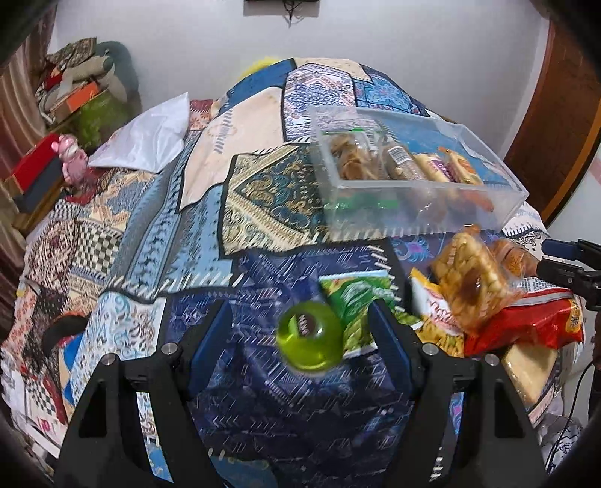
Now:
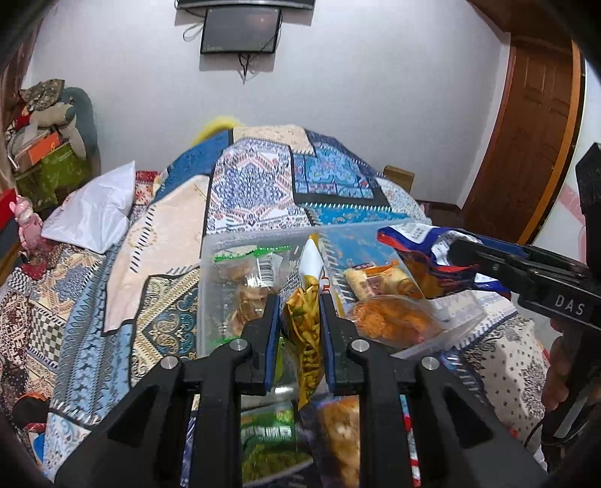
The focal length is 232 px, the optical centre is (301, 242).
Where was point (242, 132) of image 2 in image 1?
[304, 60]
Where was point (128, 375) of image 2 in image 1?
[218, 225]
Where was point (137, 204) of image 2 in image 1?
[192, 129]
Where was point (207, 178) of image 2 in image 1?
[279, 90]
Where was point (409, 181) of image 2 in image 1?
hidden
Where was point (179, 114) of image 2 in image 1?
[224, 55]
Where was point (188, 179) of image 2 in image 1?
[260, 91]
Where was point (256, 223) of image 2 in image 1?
[331, 122]
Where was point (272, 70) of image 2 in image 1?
[317, 15]
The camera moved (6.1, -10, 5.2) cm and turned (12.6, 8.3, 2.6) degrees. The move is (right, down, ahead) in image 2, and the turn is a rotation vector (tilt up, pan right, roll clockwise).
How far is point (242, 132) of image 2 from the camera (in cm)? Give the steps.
In image 1: (304, 60)
Lens distortion: too large to triangulate
Depth by eye ~ 53.4 cm
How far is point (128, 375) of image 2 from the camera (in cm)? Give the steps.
In image 1: (218, 225)
Lens distortion: too large to triangulate
Depth by eye ~ 15.7 cm
